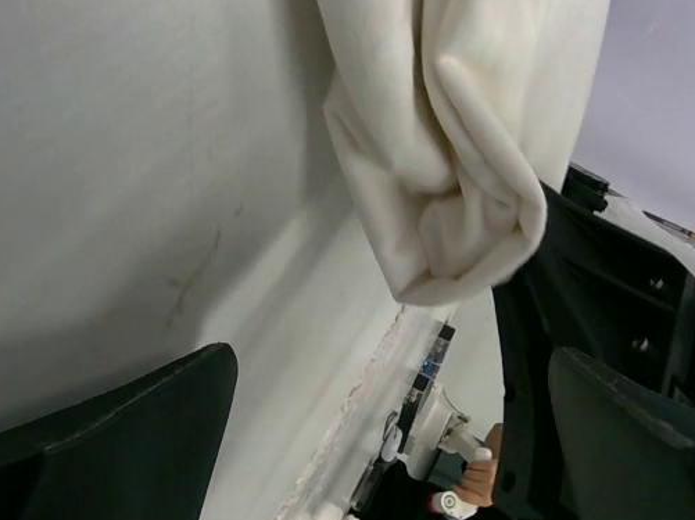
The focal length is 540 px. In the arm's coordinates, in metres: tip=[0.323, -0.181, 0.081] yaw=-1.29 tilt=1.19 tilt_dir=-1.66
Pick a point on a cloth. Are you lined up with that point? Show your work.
Cloth: at (465, 50)
Where the gripper would land, going straight down: (234, 287)
Error right in the image ≈ 0.064 m
Error up in the image ≈ 0.046 m
Image right, in the arm's axes = (cos(yaw), sin(yaw)) = (cos(-1.29), sin(-1.29)) = (0.277, -0.961)
Image up, in the arm's axes = (-sin(yaw), cos(yaw)) = (0.961, 0.277)
Move = error right * image right + error up * image up = 0.064 * (0.277, -0.961) + 0.046 * (0.961, 0.277) = (0.062, -0.049) m
Target = tip + move = (0.323, -0.181) + (0.062, -0.049) = (0.385, -0.230) m
Distance to move = sqrt(0.062^2 + (-0.049)^2) = 0.079 m
Lined up (within 0.02 m)? 0.079 >= 0.02, so no
